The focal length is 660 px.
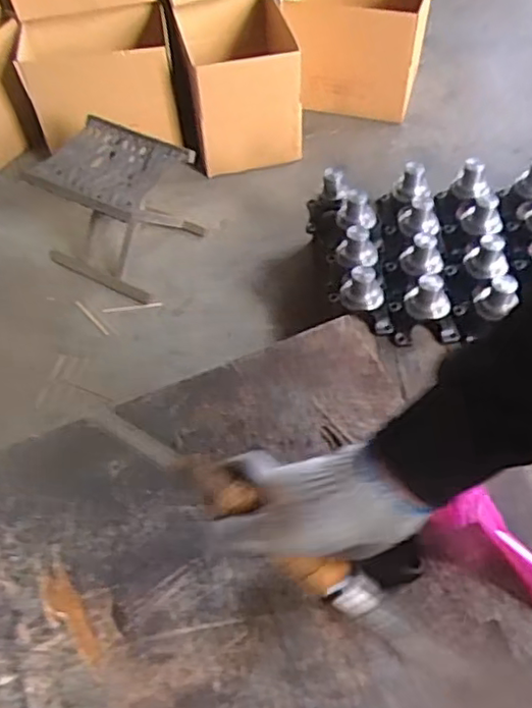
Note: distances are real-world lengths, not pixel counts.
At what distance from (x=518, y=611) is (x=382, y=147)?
4.478ft

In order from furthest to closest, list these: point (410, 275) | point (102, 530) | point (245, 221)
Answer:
point (245, 221)
point (410, 275)
point (102, 530)

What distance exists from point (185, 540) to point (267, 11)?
1422 millimetres

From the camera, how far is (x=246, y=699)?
2.093 ft

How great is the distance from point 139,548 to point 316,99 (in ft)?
4.766

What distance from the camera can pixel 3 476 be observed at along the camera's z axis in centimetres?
78.3

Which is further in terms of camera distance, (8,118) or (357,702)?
(8,118)

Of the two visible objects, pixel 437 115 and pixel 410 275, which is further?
pixel 437 115

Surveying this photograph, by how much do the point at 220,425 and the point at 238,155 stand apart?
1.140 metres

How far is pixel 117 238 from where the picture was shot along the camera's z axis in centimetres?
165.7

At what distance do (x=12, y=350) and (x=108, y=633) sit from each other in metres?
0.911

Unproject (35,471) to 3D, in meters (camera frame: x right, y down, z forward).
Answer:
(-0.273, 0.139, 0.789)

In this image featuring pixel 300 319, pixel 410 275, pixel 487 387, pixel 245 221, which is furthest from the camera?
pixel 245 221

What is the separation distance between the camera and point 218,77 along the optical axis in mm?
1530

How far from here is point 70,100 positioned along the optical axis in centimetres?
167.5

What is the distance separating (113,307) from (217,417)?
0.823 meters

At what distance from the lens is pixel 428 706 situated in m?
0.627

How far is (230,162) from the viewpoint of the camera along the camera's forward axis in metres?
1.784

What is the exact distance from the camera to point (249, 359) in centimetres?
85.3

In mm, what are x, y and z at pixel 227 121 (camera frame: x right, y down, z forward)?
(-96, -587, 1651)

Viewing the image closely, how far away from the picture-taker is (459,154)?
5.695 ft

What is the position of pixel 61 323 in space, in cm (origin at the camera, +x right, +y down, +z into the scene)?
(-46.5, -7.0, 150.7)

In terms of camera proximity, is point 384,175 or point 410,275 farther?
point 384,175
